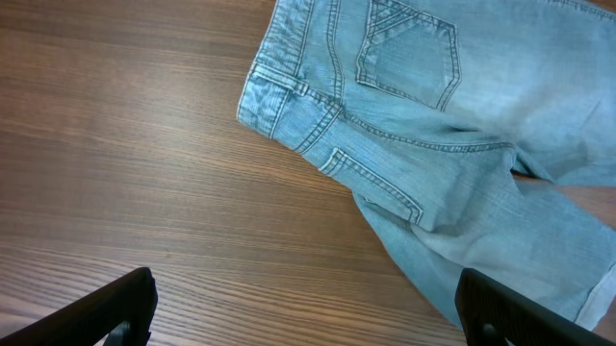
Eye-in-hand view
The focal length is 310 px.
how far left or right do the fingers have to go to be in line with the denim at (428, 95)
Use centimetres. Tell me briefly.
Just about 14.0 cm to the right.

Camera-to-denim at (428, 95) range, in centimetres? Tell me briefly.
About 36.4 cm from the camera.

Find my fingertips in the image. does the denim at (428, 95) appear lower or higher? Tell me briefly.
The denim at (428, 95) is higher in the image.

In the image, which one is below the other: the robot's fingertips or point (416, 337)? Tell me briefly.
In the image, point (416, 337) is below the robot's fingertips.

